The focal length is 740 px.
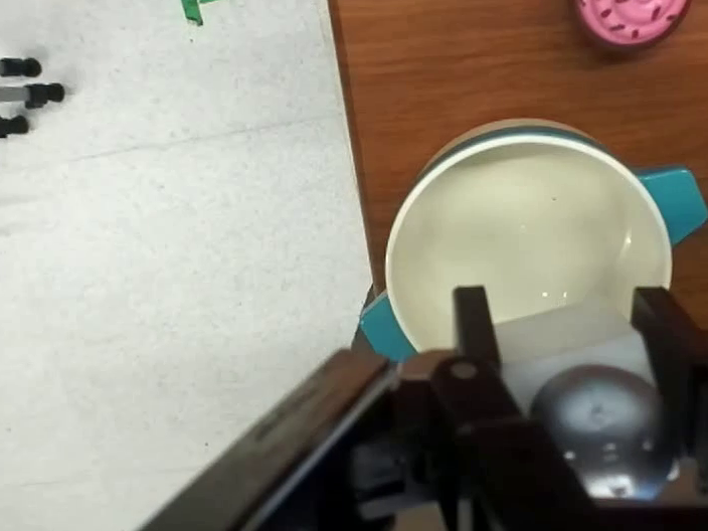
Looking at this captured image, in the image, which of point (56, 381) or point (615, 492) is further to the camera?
point (56, 381)

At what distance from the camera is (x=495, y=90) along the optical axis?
34.7cm

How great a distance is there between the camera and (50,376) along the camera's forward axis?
135.5 cm

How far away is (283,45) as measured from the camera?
107.3 centimetres

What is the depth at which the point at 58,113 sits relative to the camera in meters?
1.17

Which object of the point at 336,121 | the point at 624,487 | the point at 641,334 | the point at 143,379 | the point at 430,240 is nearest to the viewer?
the point at 624,487

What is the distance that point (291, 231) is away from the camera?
117.8 cm

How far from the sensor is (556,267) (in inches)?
13.08

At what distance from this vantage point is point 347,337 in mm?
1234

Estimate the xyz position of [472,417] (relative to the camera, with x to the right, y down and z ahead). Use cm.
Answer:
(1.7, 2.2, 10.5)

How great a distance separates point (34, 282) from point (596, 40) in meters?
1.17

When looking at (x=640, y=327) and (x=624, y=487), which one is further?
(x=640, y=327)

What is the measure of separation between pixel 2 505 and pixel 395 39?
4.724ft

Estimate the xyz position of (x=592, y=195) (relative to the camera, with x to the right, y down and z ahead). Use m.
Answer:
(0.105, -0.031, 0.315)

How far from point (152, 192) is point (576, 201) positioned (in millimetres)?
965

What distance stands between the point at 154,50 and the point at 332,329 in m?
0.50

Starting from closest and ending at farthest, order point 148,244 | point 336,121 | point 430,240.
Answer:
1. point 430,240
2. point 336,121
3. point 148,244

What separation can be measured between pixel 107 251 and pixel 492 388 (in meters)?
1.20

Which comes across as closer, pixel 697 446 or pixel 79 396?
pixel 697 446

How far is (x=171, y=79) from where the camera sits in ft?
3.67

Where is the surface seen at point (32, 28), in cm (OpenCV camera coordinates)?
(-45.9, -34.3, 112.4)

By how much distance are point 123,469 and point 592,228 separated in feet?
4.16

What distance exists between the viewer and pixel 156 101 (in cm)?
113.4
